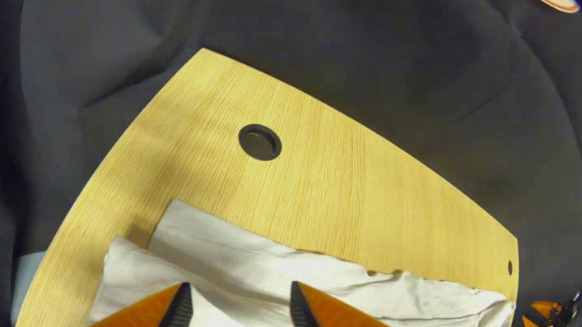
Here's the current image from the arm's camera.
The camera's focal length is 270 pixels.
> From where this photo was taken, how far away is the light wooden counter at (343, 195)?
The depth at the light wooden counter at (343, 195) is 14.0 inches.
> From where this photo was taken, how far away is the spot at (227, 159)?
The depth at the spot at (227, 159) is 11.8 inches.
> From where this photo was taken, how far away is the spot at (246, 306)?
The depth at the spot at (246, 306) is 8.1 inches.
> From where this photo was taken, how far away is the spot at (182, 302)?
The depth at the spot at (182, 302) is 4.3 inches.
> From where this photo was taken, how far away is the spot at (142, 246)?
The depth at the spot at (142, 246) is 8.0 inches.
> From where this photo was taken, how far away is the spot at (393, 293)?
The depth at the spot at (393, 293) is 11.8 inches.
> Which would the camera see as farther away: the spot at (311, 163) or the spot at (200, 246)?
In terms of distance to the camera, between the spot at (311, 163) and the spot at (200, 246) the larger belongs to the spot at (311, 163).
